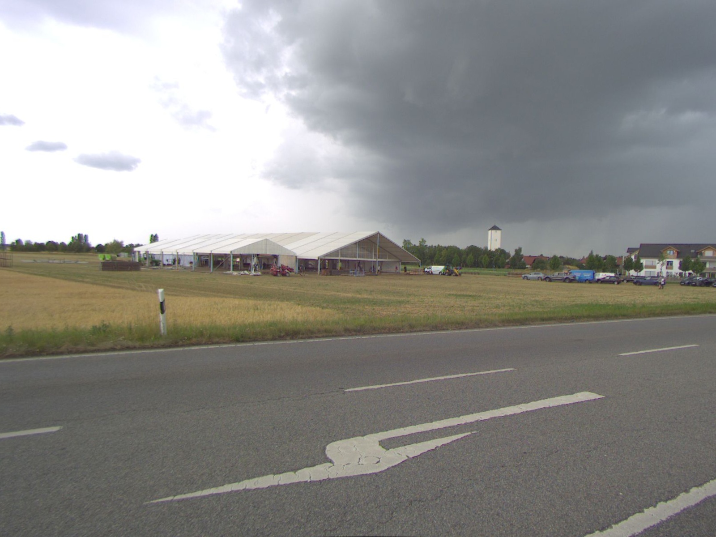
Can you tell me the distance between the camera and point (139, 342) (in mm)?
8275

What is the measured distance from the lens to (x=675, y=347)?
349 inches

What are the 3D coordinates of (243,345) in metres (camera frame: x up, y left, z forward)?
(-1.37, 2.11, 8.21)

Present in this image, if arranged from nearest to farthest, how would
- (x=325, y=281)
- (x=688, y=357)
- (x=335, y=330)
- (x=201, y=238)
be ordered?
1. (x=688, y=357)
2. (x=335, y=330)
3. (x=325, y=281)
4. (x=201, y=238)

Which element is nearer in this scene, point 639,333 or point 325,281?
point 639,333

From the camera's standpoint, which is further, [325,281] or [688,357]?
[325,281]

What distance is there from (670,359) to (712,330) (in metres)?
5.74

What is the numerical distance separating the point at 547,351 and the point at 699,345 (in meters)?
3.91

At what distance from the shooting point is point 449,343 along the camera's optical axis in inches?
349

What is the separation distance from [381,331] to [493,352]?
3.02 metres

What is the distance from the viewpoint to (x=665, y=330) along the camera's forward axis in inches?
449

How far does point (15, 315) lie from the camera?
12.3 meters

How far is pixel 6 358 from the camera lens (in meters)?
6.84

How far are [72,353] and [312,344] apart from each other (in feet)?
13.0

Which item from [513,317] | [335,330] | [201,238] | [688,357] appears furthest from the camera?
[201,238]

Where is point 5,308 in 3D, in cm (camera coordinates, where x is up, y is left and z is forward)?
(-113, 1025, 1320)

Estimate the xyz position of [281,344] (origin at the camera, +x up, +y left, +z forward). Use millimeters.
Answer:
(-1401, 1470, 8522)

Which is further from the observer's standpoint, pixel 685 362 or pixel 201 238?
pixel 201 238

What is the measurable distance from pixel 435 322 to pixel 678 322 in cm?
820

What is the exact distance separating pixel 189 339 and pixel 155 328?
863mm

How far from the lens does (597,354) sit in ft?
26.2

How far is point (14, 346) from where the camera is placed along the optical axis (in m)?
7.47

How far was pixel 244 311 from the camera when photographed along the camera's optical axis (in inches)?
559
